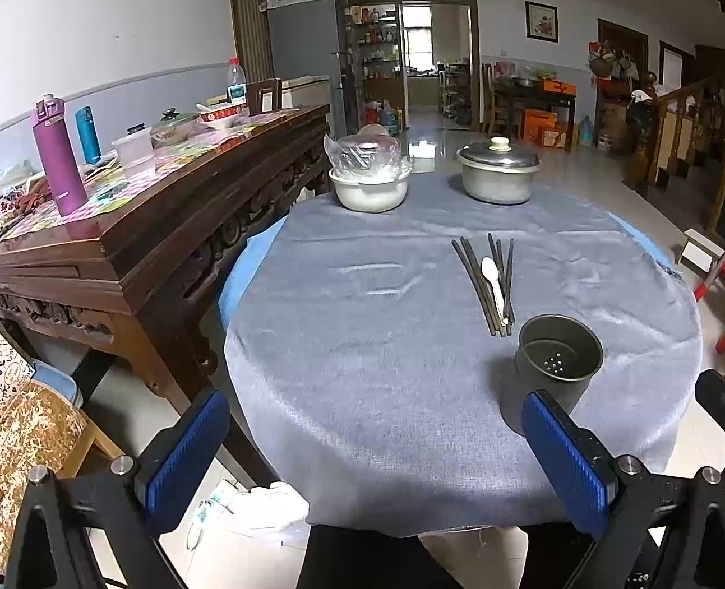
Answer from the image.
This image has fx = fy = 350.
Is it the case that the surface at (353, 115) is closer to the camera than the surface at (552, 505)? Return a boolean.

False

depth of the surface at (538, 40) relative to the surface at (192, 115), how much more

2.49 m

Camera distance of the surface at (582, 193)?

2.30 m

